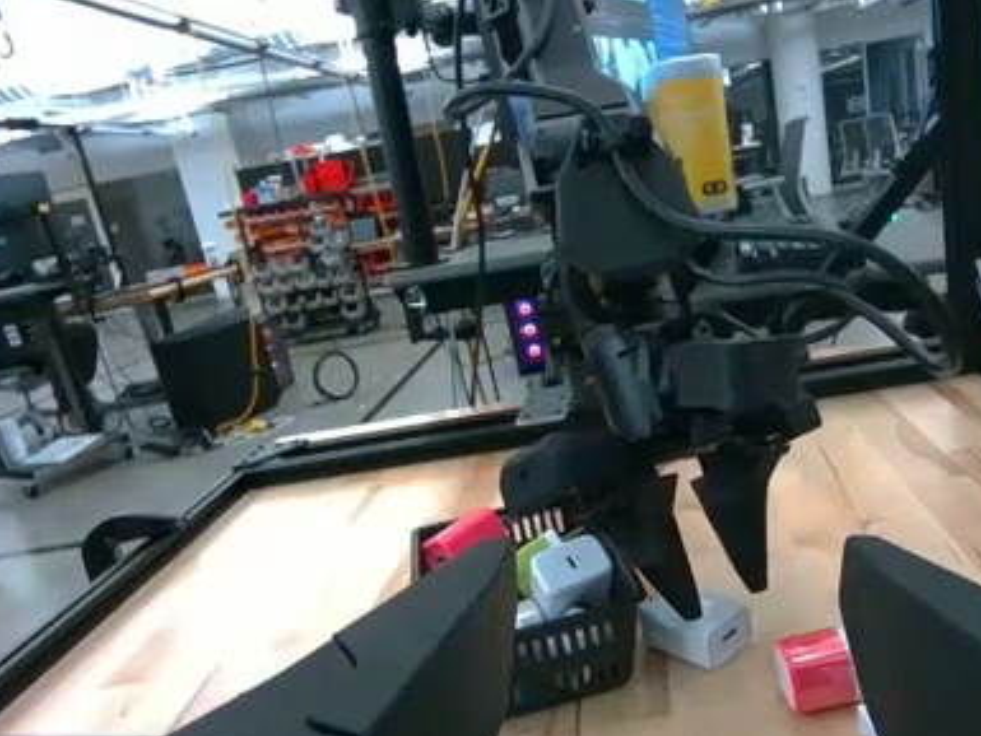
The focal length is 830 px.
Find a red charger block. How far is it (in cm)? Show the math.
Location: (819, 686)
Edges: (805, 633), (824, 709)
Apparent span = sqrt((824 - 805)^2 + (709 - 633)^2) = 78 px
True span ≈ 3.3 cm
Depth = focal length * true span / apparent span = 830 * 3.3 / 78 = 35.1 cm
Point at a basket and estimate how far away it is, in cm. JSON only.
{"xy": [577, 648], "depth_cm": 39.1}
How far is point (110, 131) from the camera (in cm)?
428.8
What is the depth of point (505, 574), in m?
0.096
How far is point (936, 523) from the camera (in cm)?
50.4
